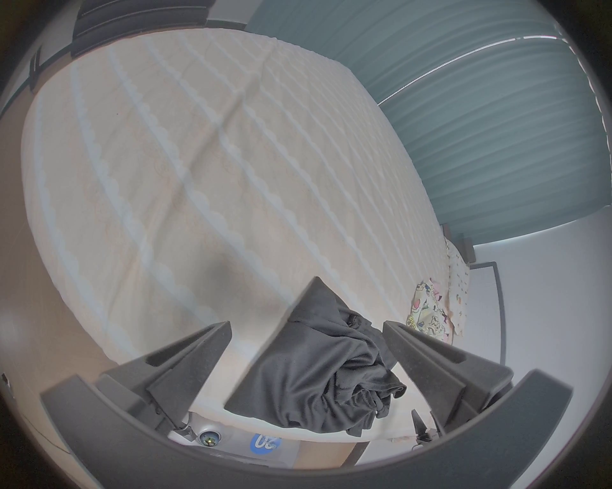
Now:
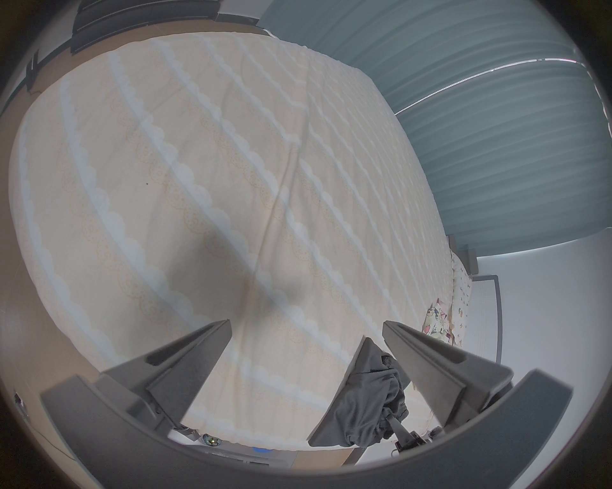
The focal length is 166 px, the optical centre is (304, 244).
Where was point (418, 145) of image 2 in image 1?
[404, 133]
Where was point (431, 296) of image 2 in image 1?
[420, 271]
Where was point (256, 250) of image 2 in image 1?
[184, 157]
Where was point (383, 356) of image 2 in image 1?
[352, 315]
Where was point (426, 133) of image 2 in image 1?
[410, 120]
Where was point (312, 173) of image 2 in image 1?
[255, 115]
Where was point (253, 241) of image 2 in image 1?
[183, 150]
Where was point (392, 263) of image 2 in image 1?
[358, 214]
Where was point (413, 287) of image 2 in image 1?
[393, 251]
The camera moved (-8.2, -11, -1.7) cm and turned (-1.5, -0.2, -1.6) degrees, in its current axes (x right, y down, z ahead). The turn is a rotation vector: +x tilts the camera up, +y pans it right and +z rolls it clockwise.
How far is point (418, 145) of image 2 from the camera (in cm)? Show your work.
Same point in image 1: (404, 133)
Lens distortion: too large to triangulate
Depth by eye ~ 106.5 cm
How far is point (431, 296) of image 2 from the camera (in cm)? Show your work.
Same point in image 1: (420, 271)
Lens distortion: too large to triangulate
Depth by eye ~ 56.6 cm
